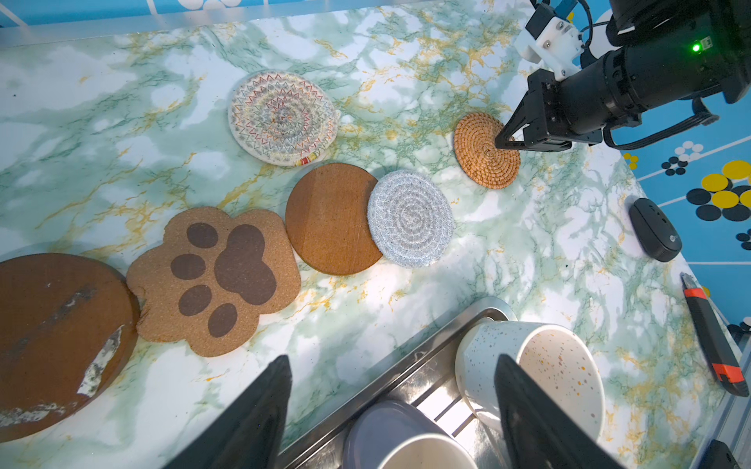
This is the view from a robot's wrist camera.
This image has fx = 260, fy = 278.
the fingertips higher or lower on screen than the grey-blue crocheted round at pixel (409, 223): lower
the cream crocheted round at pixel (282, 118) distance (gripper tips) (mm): 263
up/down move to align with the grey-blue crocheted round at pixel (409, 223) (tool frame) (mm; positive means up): -44
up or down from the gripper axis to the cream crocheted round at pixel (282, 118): up
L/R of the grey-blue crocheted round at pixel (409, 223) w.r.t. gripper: right
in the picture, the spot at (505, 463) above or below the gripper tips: below
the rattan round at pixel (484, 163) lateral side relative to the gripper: right
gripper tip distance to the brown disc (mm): 185
